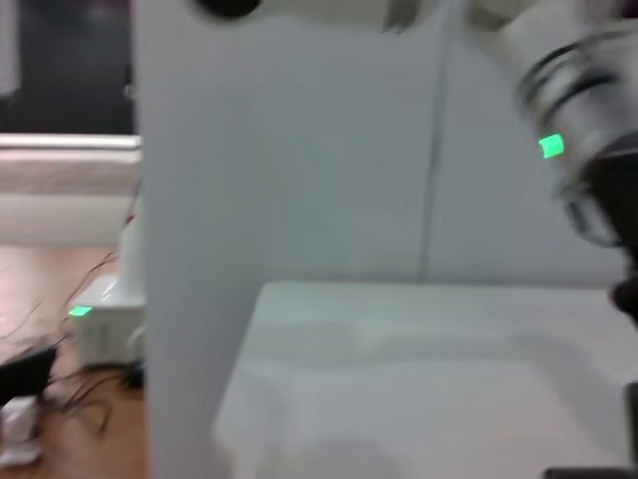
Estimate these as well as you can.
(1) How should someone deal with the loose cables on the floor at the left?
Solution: Unplug them if possible, then gather and tie them neatly so nobody trips and no connector gets tugged.
(2) Can you estimate how far the spot at (601,348) is from the white panel near (280,140)? Answer in metres. No need to be exact. Answer in a sentence.
Solution: The estimated distance from the spot at (601,348) to the white panel near (280,140) is 0.5 metres.
(3) Could you estimate how far the spot at (48,312) is from the camera? Answer in metres. No need to be exact. Answer in a sentence.
Solution: The range from the camera to the spot at (48,312) is 3.0 metres.
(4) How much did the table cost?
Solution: The photo can't tell us what the table cost.
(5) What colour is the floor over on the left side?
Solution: The floor is a reddish brown.
(6) how far past the spot at (355,395) is the spot at (73,225), depth-wise
Answer in metres. No need to be exact. Answer in a sentence.
Solution: From the camera, the spot at (73,225) is more distant than the spot at (355,395) by 4.0 metres.
(7) Please determine whether the white panel near (280,140) is closer to the camera than the spot at (601,348).
Solution: No
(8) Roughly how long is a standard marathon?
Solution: About 42 kilometres
